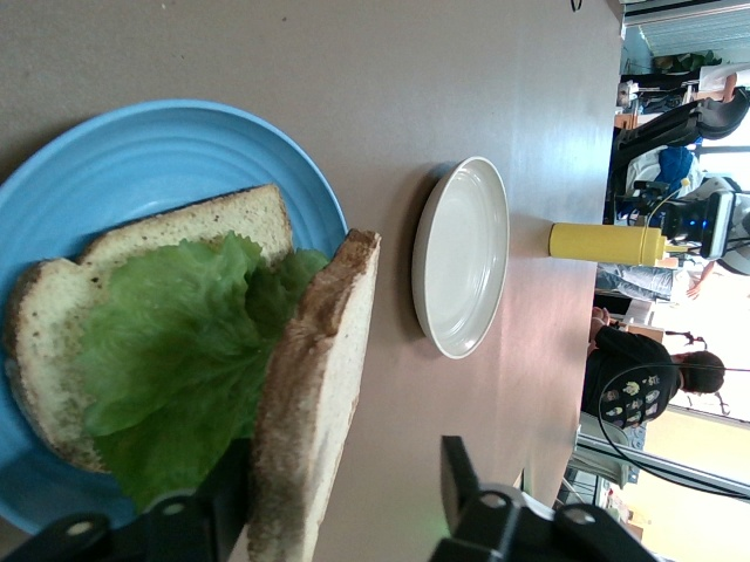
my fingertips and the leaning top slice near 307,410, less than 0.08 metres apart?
yes
